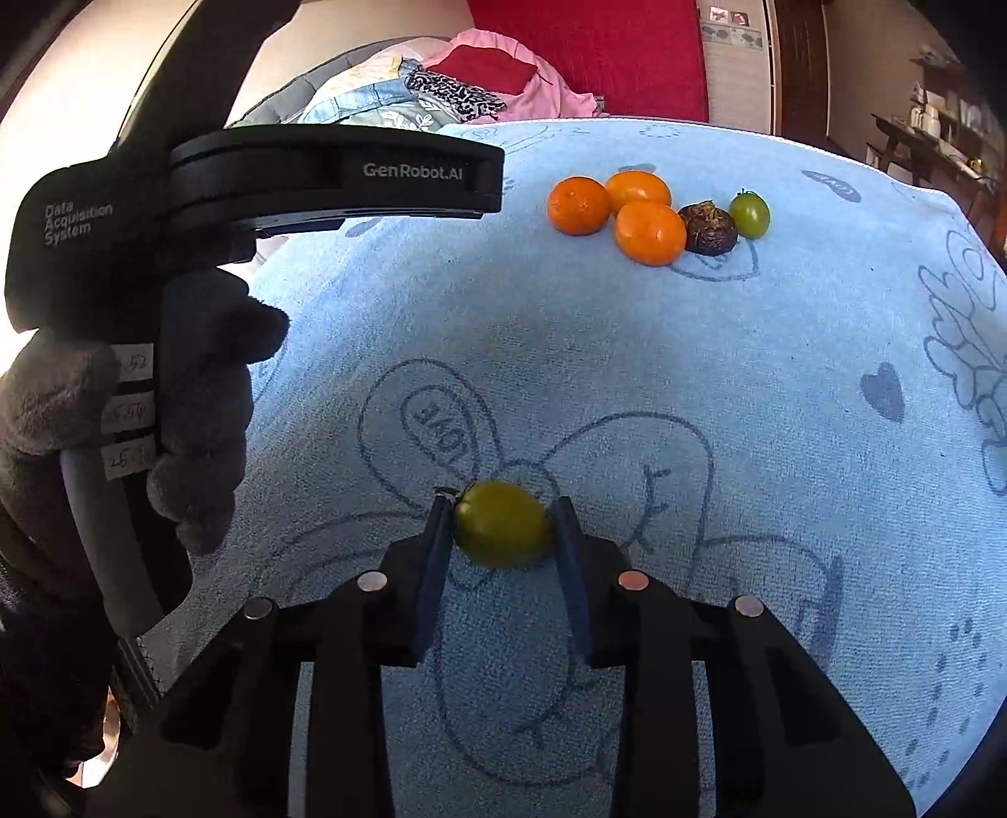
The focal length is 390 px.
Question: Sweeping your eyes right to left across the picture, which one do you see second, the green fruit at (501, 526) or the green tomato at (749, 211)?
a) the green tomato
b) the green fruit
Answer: b) the green fruit

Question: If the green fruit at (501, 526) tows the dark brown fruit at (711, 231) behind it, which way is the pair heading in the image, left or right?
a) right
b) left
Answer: b) left

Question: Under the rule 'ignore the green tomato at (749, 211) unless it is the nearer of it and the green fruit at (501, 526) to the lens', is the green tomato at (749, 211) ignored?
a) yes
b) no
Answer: a) yes

